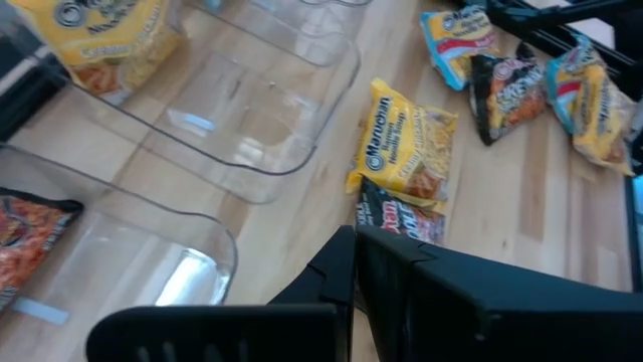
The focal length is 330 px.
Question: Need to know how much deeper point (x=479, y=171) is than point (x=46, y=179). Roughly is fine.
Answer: approximately 6 in

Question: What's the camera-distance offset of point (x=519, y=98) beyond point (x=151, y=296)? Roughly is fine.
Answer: approximately 6 in

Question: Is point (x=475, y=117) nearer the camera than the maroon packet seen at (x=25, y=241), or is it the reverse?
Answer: the maroon packet seen at (x=25, y=241)

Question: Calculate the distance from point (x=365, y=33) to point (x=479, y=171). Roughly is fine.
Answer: approximately 10 in

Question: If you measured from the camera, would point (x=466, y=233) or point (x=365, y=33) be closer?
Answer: point (x=466, y=233)

